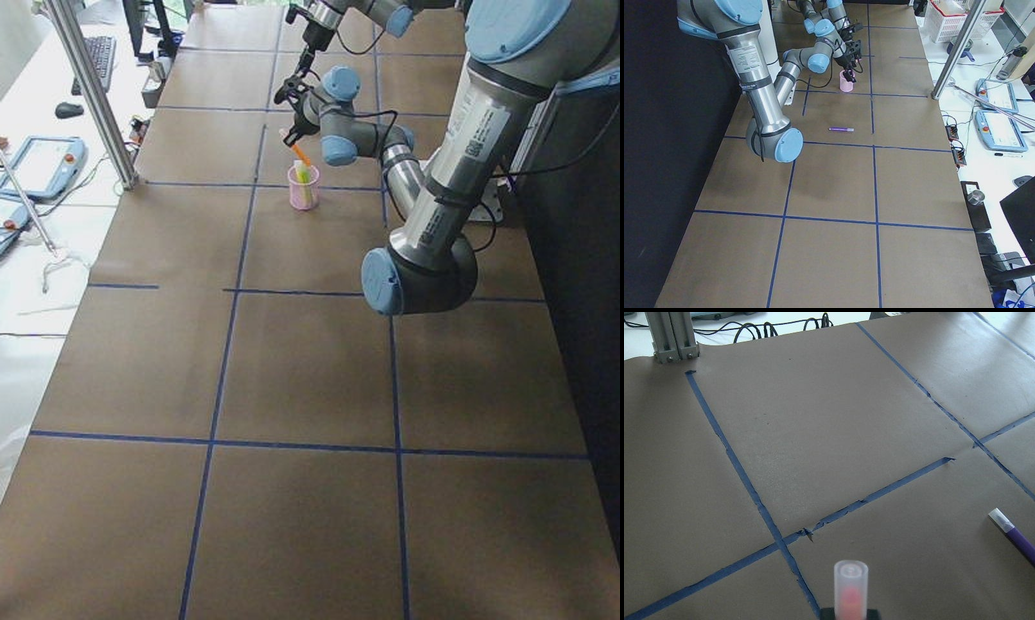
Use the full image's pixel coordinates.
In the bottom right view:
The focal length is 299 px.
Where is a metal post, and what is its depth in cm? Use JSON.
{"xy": [673, 337], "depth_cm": 47.8}
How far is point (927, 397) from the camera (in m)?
0.59
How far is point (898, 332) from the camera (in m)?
0.72
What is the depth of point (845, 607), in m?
0.15
